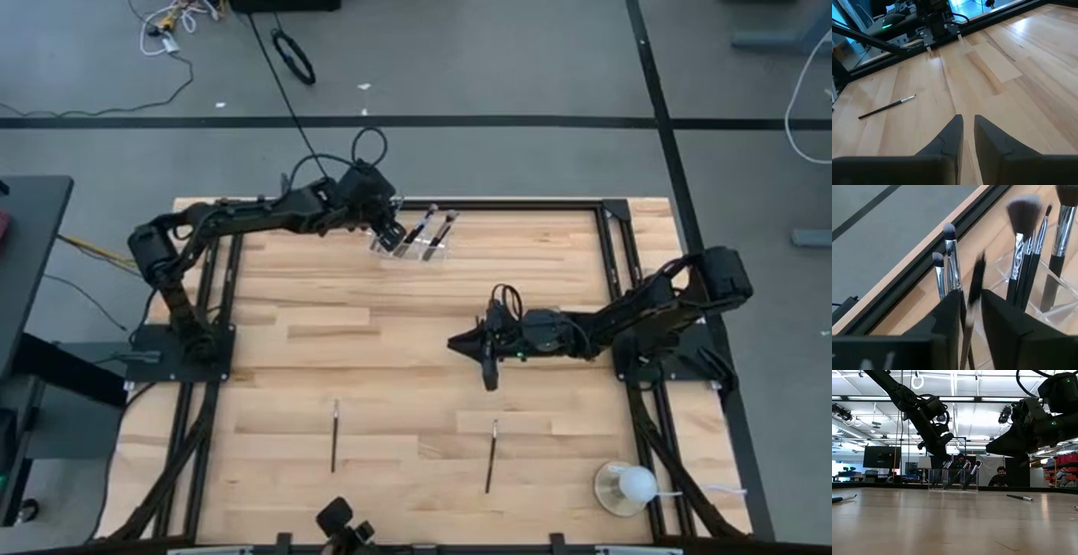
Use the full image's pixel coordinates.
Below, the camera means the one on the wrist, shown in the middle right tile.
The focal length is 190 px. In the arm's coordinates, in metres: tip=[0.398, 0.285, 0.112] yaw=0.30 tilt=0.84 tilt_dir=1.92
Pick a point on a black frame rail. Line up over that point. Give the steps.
Black frame rail: pixel (959, 223)
Where the gripper would land: (970, 331)
Offset right in the image: about -0.010 m
Offset up in the image: about 0.137 m
Image right, in the arm's axes = (cos(yaw), sin(yaw)) = (cos(0.30), sin(0.30)) = (0.955, 0.296)
Image up, in the arm's axes = (-sin(yaw), cos(yaw)) = (-0.296, 0.955)
Move = offset right * image right + offset up * image up = -0.010 * (0.955, 0.296) + 0.137 * (-0.296, 0.955) = (-0.050, 0.128) m
Target = tip + move = (0.398, 0.285) + (-0.050, 0.128) = (0.348, 0.413) m
Distance to move = sqrt((-0.050)^2 + 0.128^2) = 0.137 m
Lined up already (within 0.02 m)? 0.137 >= 0.02, so no
